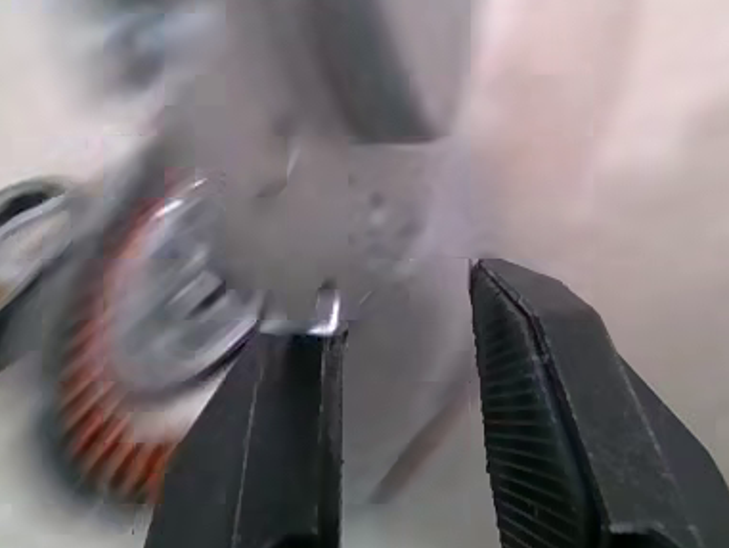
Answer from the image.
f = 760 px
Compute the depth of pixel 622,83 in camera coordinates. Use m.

0.145

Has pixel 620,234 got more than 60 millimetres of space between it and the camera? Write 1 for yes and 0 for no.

1

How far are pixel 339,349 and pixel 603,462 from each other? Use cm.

2.6

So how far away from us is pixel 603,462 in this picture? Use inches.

2.5

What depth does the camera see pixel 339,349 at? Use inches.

3.0

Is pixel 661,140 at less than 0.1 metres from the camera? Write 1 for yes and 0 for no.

0

